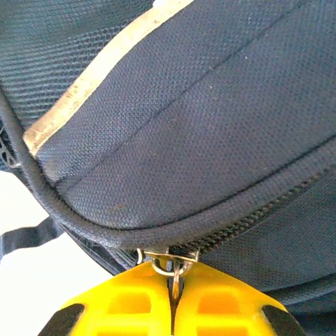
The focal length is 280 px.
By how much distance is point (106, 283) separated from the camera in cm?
7.3

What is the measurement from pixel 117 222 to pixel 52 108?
1.74 inches

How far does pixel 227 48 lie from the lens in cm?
7.1

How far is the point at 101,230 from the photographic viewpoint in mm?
74

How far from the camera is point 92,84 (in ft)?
0.278

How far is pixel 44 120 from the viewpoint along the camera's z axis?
3.50 inches

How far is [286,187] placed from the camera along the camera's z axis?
6.4 cm

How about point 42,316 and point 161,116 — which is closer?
point 161,116

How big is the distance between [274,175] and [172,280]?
3.9 cm

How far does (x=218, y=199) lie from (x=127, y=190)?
0.079 ft

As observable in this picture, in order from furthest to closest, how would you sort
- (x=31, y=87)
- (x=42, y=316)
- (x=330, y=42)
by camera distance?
1. (x=42, y=316)
2. (x=31, y=87)
3. (x=330, y=42)

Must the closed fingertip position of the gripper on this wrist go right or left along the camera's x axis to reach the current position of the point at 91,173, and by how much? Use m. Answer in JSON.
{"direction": "left", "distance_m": 0.024}

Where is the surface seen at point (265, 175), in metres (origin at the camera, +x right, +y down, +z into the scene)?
(0.023, 0.002, 0.066)

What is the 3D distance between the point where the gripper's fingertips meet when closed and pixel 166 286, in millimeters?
21

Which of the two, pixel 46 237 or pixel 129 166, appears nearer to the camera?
pixel 129 166

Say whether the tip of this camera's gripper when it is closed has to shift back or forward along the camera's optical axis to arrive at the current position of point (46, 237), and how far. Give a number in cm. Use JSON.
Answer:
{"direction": "forward", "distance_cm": 14.0}

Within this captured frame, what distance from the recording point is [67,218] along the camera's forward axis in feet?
0.256

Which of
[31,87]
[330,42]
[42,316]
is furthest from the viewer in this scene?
[42,316]

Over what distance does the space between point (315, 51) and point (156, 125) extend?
0.043m

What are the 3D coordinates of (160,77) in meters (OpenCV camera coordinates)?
(-0.002, -0.025, 0.076)

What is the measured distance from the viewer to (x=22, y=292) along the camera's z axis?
0.235m

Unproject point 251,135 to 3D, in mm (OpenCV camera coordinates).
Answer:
(21, -8, 68)

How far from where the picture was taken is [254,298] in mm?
66

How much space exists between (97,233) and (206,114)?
1.67 inches

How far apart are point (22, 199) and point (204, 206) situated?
0.220 metres

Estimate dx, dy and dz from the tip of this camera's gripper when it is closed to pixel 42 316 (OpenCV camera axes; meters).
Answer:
(-0.108, 0.088, 0.137)

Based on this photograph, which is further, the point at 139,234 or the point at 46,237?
the point at 46,237
